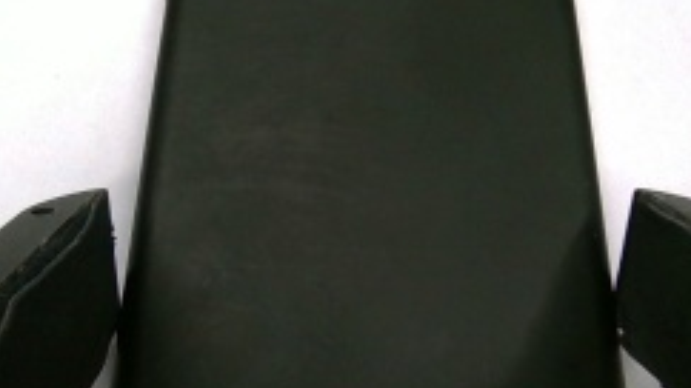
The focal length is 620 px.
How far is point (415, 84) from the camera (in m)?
0.101
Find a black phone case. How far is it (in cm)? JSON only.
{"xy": [366, 340], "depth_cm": 8.7}
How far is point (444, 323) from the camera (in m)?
0.088
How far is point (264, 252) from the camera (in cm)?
9.1
